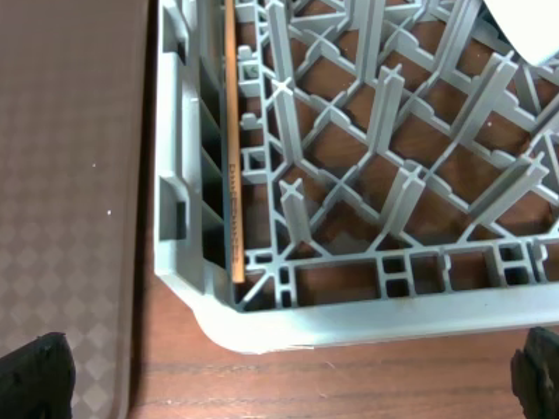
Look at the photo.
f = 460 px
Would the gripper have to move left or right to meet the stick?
Should be left.

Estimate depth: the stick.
27.4cm from the camera.

